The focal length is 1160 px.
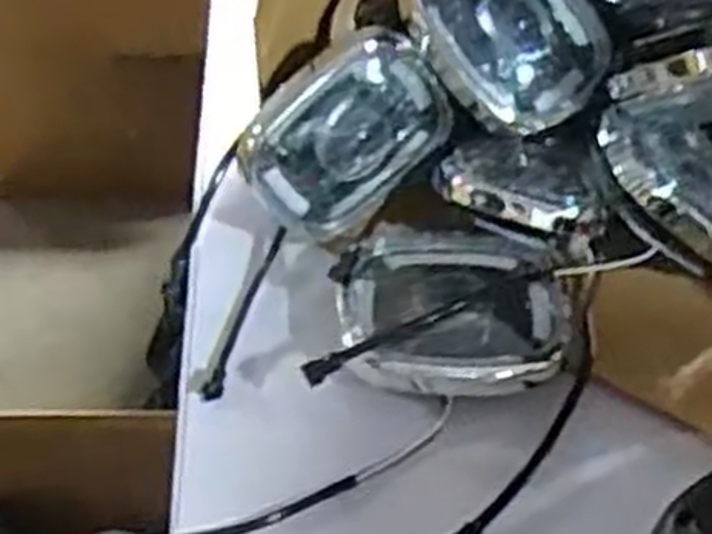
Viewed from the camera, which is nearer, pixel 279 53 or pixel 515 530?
pixel 515 530

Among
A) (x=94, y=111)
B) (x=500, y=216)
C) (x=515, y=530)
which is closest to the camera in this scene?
(x=515, y=530)

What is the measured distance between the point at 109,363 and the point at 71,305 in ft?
0.349

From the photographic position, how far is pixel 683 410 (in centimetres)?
58.4

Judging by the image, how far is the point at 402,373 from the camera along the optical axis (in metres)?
0.561

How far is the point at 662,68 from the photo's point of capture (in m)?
0.566

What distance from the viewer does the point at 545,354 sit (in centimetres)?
56.9

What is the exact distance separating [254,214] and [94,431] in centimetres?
38.2

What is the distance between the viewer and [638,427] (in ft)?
1.916

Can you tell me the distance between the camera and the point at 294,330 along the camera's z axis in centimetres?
62.0

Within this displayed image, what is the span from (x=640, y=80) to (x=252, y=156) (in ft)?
0.656

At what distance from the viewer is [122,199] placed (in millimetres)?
1762

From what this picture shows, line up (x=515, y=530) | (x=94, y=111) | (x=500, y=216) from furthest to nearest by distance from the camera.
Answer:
(x=94, y=111) → (x=500, y=216) → (x=515, y=530)

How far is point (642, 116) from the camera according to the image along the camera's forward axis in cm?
60.1

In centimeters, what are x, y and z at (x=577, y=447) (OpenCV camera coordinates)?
(10.6, 8.6, 56.8)

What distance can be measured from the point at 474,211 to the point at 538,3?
11.8 cm

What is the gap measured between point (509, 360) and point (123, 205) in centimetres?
129.0

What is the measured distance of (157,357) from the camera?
1.321m

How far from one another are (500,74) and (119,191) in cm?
122.2

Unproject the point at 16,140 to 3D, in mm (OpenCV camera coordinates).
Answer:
(-524, -195, 1759)

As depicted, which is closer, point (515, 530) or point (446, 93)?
point (515, 530)

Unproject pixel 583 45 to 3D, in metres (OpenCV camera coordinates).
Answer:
(0.125, -0.122, 0.641)

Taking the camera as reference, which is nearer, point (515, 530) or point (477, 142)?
point (515, 530)
